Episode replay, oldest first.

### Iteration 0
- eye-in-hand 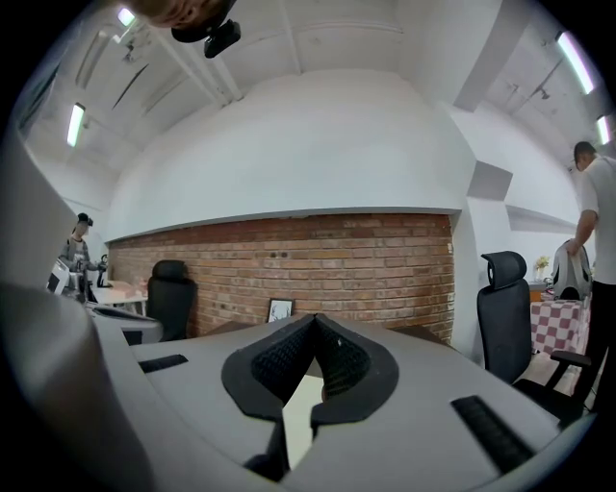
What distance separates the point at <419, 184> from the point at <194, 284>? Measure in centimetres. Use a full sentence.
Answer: The distance separating the point at <419, 184> and the point at <194, 284> is roughly 162 cm.

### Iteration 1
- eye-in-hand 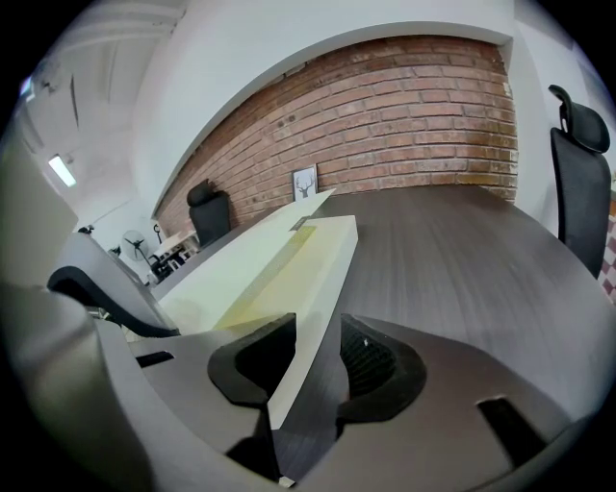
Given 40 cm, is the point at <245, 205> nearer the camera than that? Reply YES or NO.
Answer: NO
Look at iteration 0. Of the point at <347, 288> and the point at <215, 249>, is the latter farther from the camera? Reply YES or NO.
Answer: YES
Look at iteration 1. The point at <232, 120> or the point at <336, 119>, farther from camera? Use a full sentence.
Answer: In terms of distance to the camera, between the point at <232, 120> and the point at <336, 119> the larger belongs to the point at <232, 120>.
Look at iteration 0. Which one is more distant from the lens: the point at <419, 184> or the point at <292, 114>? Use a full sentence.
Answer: Between the point at <419, 184> and the point at <292, 114>, the greater distance from the camera belongs to the point at <292, 114>.
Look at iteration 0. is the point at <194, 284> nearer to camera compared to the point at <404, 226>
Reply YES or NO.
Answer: NO
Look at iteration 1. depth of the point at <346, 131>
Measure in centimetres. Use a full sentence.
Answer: The range from the camera to the point at <346, 131> is 53 cm.
